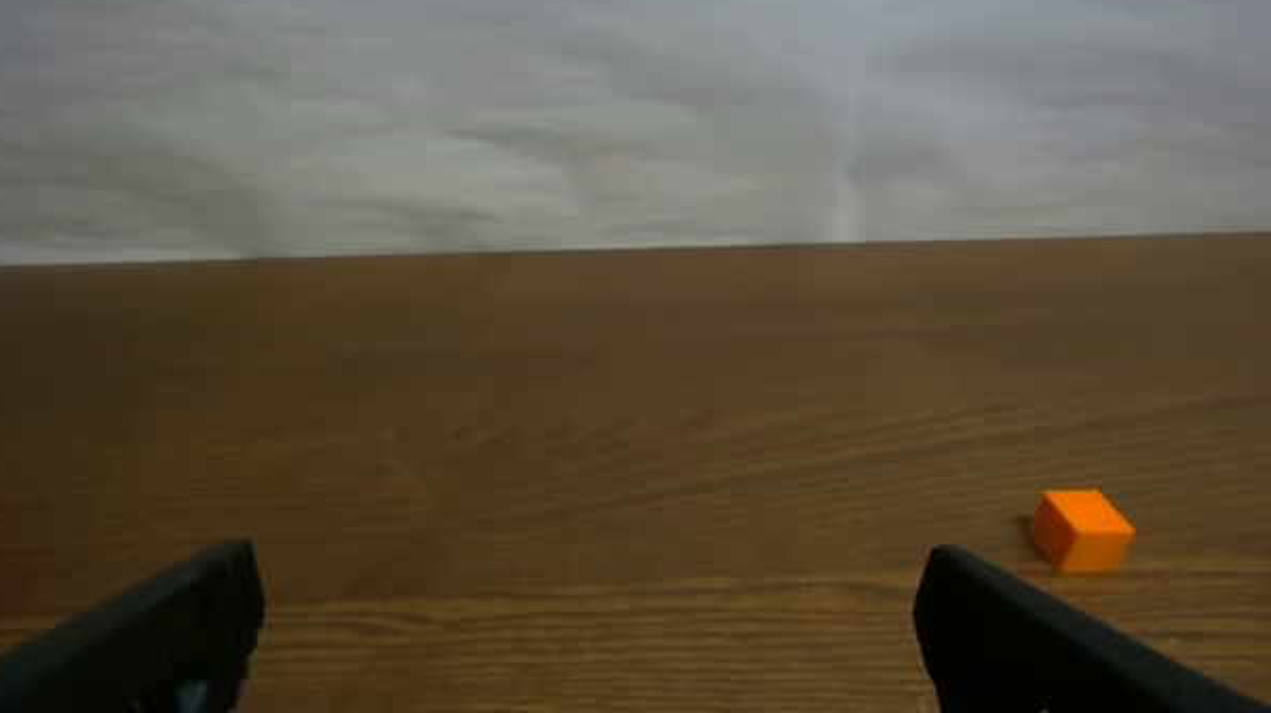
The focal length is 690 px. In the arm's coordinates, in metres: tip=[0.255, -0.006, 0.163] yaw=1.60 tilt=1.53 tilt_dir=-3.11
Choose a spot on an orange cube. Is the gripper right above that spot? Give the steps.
Orange cube: at (1082, 528)
Spot straight below the gripper: below the picture
Offset right in the picture ≈ 0.210 m
Offset up in the picture ≈ 0.167 m
Picture right, in the arm's axes = (cos(yaw), sin(yaw)) = (cos(1.60), sin(1.60)) = (-0.029, 1.000)
Picture up, in the arm's axes = (-sin(yaw), cos(yaw)) = (-1.000, -0.029)
Move = offset right × picture right + offset up × picture up = 0.210 × (-0.029, 1.000) + 0.167 × (-1.000, -0.029) = (-0.173, 0.205) m
Goal = tip + move = (0.255, -0.006) + (-0.173, 0.205) = (0.082, 0.199) m
Distance to move = √((-0.173)² + 0.205²) = 0.268 m
Lined up (within 0.02 m)? 0.268 ≥ 0.02, so no
